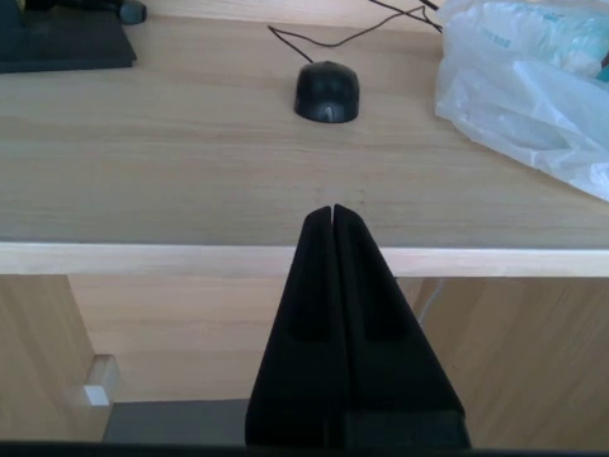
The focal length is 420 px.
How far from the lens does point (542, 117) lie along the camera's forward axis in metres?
0.276

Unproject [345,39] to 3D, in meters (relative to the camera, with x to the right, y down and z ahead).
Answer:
(0.049, -0.230, 0.515)

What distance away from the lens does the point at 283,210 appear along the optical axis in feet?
0.722

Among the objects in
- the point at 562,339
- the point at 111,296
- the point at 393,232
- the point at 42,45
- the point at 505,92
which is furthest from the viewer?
the point at 111,296

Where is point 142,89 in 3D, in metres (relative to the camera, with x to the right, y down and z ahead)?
(-0.136, -0.116, 0.348)

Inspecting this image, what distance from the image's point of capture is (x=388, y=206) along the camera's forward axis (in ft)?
0.790

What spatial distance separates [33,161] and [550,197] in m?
0.320

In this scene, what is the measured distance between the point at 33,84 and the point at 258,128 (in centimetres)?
19.5

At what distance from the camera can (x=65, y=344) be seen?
76.6 cm

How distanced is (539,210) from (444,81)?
0.149 meters

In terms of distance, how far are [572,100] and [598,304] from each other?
0.968 ft

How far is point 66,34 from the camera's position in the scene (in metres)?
0.400

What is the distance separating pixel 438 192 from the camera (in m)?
0.258

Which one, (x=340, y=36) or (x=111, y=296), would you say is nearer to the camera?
(x=340, y=36)

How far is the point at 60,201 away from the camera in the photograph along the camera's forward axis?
0.224m

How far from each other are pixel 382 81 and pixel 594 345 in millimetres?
379

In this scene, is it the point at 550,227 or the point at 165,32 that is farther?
the point at 165,32

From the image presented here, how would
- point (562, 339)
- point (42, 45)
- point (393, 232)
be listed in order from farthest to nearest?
1. point (562, 339)
2. point (42, 45)
3. point (393, 232)

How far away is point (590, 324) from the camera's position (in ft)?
1.545

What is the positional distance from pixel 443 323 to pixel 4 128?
2.413ft

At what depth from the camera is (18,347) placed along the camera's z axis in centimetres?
61.4

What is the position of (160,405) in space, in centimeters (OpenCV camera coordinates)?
(-36.7, 45.0, 104.0)

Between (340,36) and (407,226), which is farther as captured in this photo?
(340,36)
